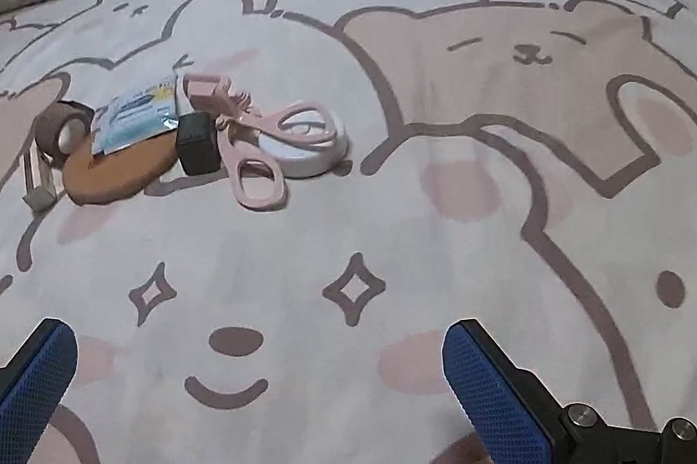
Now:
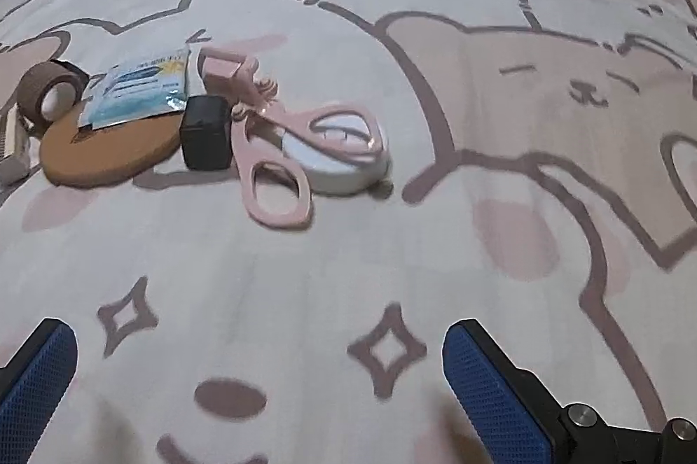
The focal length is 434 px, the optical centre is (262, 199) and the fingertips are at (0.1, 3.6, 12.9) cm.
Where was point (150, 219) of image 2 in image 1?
[162, 218]
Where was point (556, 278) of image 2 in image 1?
[498, 217]
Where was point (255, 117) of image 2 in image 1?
[235, 125]
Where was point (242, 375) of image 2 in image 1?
[243, 322]
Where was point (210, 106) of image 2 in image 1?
[197, 121]
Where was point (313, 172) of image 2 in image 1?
[285, 162]
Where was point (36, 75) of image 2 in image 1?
[49, 115]
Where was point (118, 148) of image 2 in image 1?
[127, 166]
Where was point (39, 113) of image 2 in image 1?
[57, 147]
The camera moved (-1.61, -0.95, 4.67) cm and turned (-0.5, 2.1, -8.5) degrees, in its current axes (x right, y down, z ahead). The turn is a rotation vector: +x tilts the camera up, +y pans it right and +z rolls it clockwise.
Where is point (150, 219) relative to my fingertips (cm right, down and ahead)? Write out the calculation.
Match in image 1: (162, 218)
Lens distortion: small
Corrected for the turn = (162, 218) rotated by (0.5, -2.1, 8.5) degrees = (144, 198)
Parallax in y = 198 - 219 = -21 px
Pixels from centre = 198 - 199 = -1 px
Depth = (focal length * move down - pixels from centre * move ahead) / parallax = (434 * (-0.95) - (-1) * 4.67) / (-21) = (-412.3 - (-4.67)) / (-21) = -407.63 / (-21) = 19.4 cm
Right of the camera = (x - centre x) * depth / focal length = (150 - 262) * 19.4 / 434 = -5.0 cm
Down from the camera = (y - centre y) * depth / focal length = (219 - 199) * 19.4 / 434 = 0.9 cm
From the fingertips = (right, down, depth) - fingertips = (-5.0, 0.9, 19.4) - (0.1, 3.6, 12.9) = (-5.1, -2.7, 6.5) cm
Between the fingers? no
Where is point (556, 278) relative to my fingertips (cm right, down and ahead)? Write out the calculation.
Match in image 1: (498, 217)
Lens distortion: too large to triangulate
Depth: about 14.8 cm
Right of the camera: about 12.2 cm
Down from the camera: about 3.3 cm
From the fingertips = (right, down, depth) - fingertips = (12.2, 3.3, 14.8) - (0.1, 3.6, 12.9) = (12.1, -0.3, 1.9) cm
Between the fingers? no
